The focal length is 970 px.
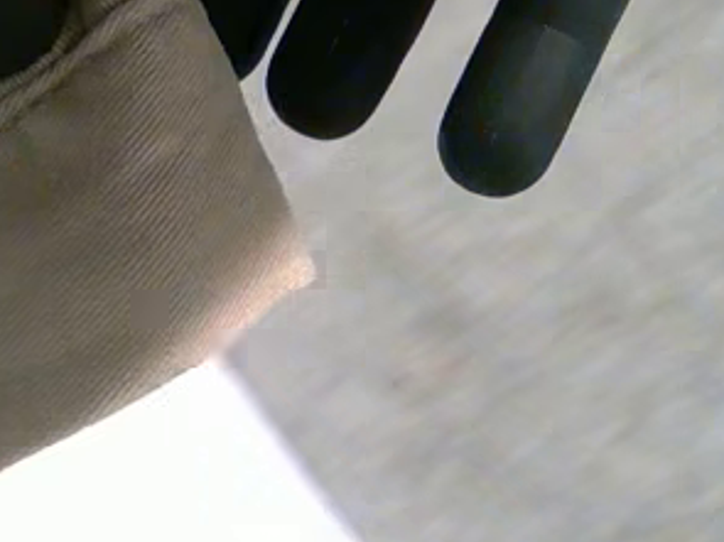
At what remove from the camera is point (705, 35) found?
635 millimetres

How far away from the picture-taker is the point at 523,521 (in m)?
0.73

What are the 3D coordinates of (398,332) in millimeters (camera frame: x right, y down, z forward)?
(24, 42, 714)

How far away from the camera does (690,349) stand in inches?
26.73

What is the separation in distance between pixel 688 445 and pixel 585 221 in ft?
0.53

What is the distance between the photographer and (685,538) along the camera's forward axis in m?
0.71

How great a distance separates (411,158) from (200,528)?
0.931 feet

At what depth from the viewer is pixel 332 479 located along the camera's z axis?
2.456ft

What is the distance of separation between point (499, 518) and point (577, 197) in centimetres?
23.5

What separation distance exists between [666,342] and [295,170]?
10.69 inches

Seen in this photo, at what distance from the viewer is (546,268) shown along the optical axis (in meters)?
0.68

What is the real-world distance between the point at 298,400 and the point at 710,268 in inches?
11.68

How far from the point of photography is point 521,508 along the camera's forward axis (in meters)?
0.72

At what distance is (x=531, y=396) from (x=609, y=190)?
152 millimetres

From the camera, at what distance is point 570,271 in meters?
0.68

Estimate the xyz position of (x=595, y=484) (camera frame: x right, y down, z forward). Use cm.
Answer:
(15.4, 14.3, 71.1)

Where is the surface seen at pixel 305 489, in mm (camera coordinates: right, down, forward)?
(-44, 161, 744)

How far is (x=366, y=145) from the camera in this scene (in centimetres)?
68.9
